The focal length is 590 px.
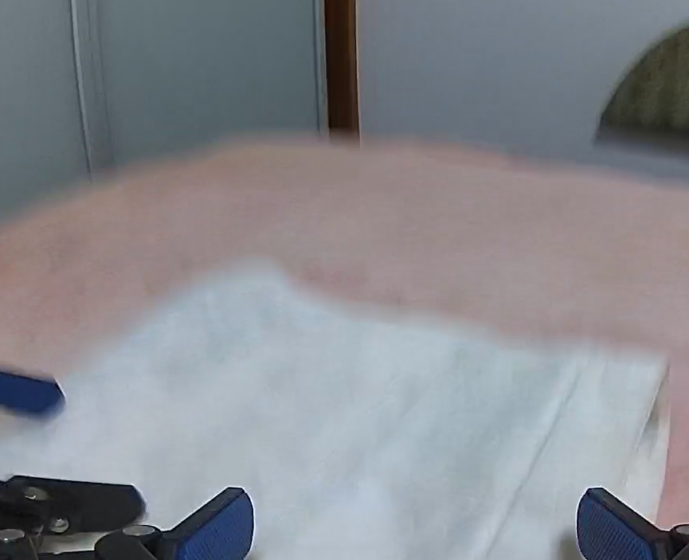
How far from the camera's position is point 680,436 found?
0.266 metres

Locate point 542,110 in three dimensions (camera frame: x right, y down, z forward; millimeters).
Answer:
(500, -454, 1449)

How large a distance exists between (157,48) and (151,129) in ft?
0.568

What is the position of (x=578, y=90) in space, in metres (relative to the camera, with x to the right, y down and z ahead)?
(0.574, -0.497, 1.376)

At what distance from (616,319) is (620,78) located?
3.853 feet

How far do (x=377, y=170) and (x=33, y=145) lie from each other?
62.7 cm

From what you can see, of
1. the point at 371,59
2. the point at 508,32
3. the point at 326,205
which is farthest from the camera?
the point at 371,59

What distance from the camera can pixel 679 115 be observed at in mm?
1207

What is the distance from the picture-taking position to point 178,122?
1.230 m

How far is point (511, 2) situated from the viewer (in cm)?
139.1

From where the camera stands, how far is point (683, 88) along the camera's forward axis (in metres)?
1.181

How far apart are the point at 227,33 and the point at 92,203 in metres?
0.786

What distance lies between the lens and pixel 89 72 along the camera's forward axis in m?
0.998

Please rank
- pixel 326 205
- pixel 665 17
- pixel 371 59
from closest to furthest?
pixel 326 205 < pixel 665 17 < pixel 371 59

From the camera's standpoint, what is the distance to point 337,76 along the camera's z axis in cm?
168.8

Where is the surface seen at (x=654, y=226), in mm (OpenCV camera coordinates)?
(308, -62, 540)

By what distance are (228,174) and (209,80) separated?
0.641m

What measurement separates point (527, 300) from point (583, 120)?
1.167 metres

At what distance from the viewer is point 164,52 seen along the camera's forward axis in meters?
1.158

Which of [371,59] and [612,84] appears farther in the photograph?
[371,59]

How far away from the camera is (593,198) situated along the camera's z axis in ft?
2.010

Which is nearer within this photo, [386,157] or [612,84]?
[386,157]

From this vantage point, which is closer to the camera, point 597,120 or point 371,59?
point 597,120
